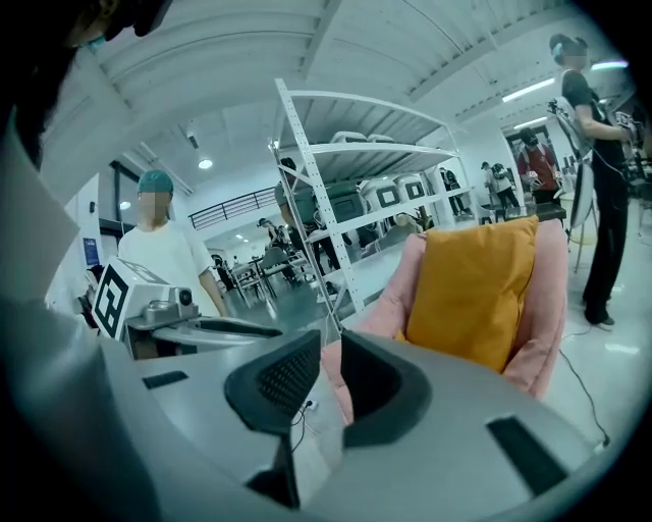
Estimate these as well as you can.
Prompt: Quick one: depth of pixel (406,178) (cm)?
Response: The camera is 123.7 cm from pixel (406,178).

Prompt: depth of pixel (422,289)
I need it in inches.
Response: The camera is 19.6 in from pixel (422,289).

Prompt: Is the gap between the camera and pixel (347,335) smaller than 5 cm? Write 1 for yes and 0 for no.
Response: 0

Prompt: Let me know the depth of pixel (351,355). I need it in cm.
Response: Maybe 9.3 cm.

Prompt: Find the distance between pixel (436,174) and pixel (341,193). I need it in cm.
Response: Roughly 213.4 cm.

